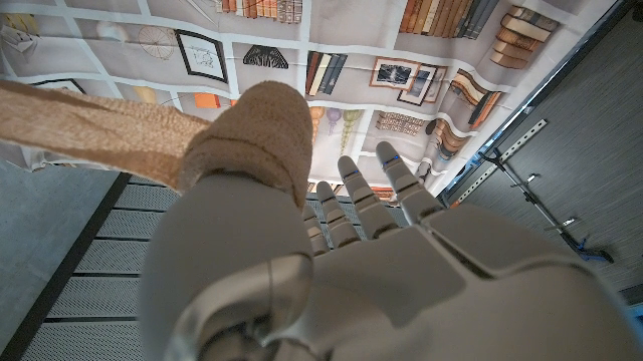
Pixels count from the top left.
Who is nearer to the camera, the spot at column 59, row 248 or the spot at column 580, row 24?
spot at column 580, row 24
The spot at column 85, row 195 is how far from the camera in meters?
1.331
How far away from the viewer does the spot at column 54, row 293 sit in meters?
1.122
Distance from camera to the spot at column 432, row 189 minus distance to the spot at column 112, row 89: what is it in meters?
0.295
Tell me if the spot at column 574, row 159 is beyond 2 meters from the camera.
no
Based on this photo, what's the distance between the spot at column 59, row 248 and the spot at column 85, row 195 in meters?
0.292
